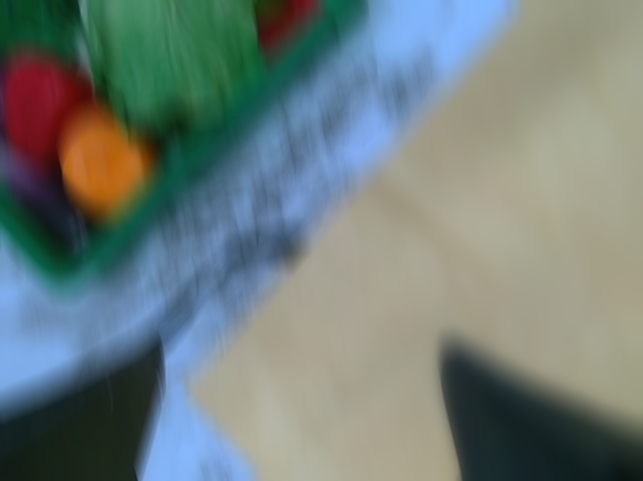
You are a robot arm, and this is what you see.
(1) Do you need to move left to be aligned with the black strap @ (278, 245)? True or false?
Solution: True
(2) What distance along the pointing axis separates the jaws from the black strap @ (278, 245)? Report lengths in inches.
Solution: 8.9 inches
